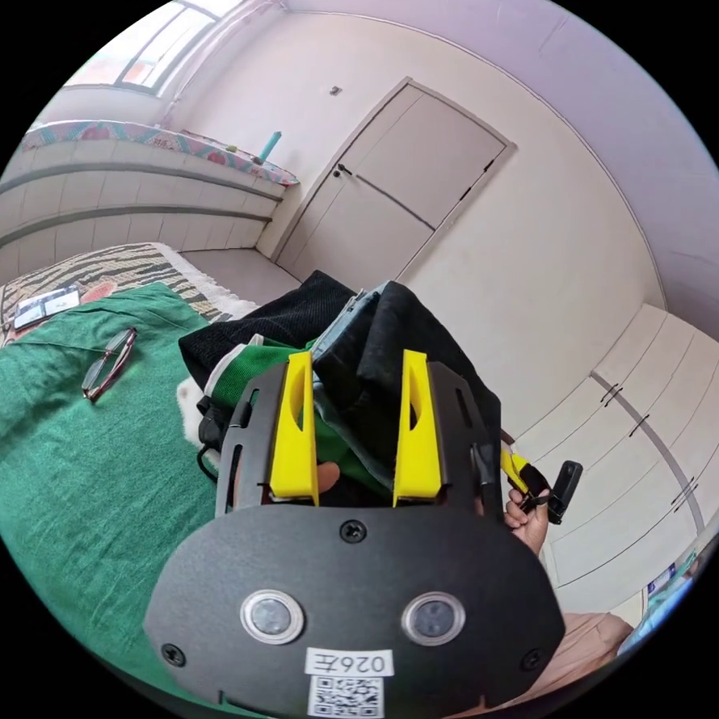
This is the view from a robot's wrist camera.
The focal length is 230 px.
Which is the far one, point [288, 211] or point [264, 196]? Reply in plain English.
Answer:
I'd go with point [288, 211].
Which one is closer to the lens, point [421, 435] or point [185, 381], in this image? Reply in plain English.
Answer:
It looks like point [421, 435] is nearer.
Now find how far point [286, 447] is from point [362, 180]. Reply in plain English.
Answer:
Estimated: 2.05 metres.
